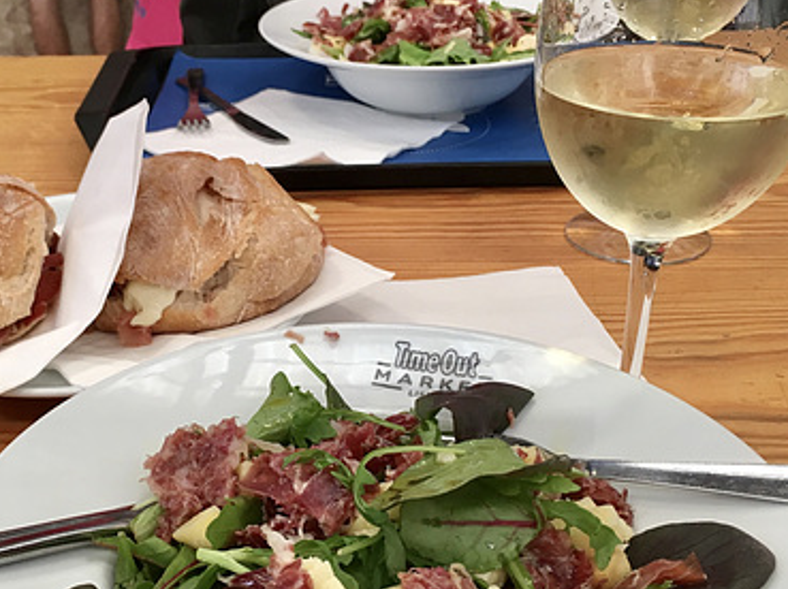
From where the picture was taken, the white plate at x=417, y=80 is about 84.7 centimeters away.
